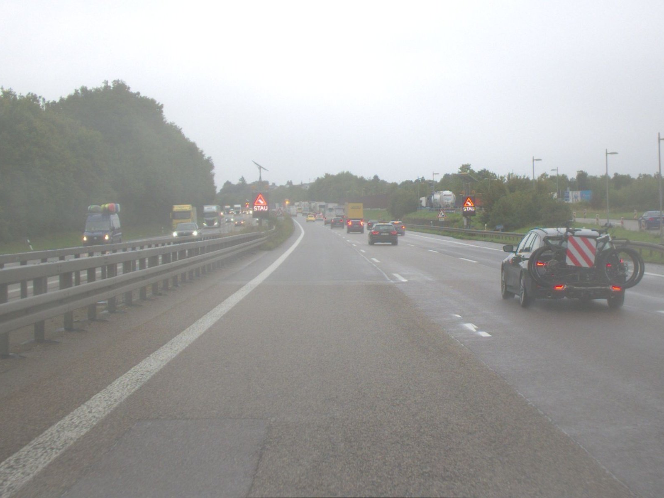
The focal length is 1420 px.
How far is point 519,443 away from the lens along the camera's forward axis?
9918 millimetres

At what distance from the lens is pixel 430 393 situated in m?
12.9

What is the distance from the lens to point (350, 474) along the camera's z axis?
28.8 feet

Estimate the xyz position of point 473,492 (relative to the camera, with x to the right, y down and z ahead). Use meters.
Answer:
(0.82, 1.39, 8.18)

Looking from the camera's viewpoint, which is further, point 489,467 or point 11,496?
point 489,467

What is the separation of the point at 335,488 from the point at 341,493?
0.49ft

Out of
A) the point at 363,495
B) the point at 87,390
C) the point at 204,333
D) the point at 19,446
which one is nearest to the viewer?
the point at 363,495

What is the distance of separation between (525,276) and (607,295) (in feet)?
14.5

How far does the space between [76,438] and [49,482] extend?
1.66 m

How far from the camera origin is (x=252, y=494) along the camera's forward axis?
792 centimetres

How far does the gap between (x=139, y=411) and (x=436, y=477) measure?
3667 mm

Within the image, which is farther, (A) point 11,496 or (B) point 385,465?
(B) point 385,465

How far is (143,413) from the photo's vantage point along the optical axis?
11452 millimetres

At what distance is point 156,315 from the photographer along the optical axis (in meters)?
23.4

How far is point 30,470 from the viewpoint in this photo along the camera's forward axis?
8.73 meters

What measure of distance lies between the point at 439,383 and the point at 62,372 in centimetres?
395

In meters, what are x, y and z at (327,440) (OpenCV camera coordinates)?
(-0.03, 1.33, 9.94)

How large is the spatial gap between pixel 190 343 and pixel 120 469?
9.25 m

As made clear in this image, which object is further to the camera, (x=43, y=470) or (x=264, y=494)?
(x=43, y=470)

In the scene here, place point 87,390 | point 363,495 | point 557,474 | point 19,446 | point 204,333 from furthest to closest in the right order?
1. point 204,333
2. point 87,390
3. point 19,446
4. point 557,474
5. point 363,495

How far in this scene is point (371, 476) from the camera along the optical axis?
877 centimetres

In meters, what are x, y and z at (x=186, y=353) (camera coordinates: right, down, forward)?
(-1.70, 1.22, 16.66)

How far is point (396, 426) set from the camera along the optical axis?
10734 millimetres
